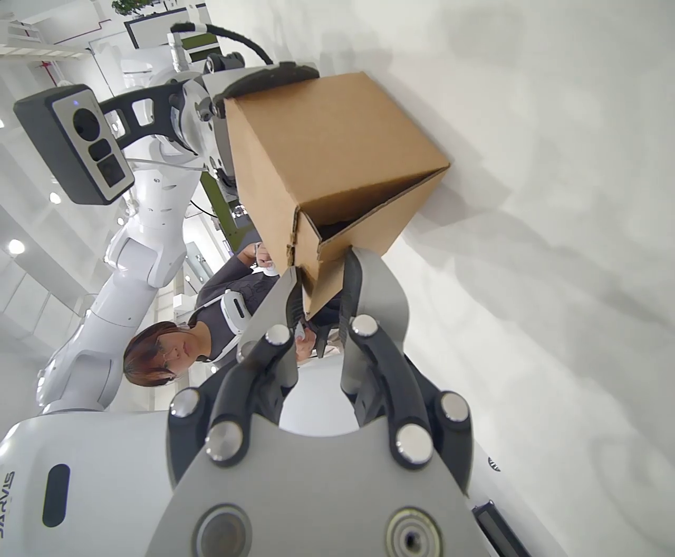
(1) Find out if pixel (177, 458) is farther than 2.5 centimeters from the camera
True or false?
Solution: true
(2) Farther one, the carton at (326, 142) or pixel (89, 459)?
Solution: I'd go with pixel (89, 459).
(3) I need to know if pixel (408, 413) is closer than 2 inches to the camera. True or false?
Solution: false
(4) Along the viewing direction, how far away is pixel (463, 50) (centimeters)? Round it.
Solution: Depth: 9 centimeters.
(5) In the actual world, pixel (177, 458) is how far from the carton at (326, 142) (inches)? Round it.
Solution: That's roughly 5 inches.
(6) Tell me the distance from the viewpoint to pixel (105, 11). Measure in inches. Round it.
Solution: It's 170 inches away.
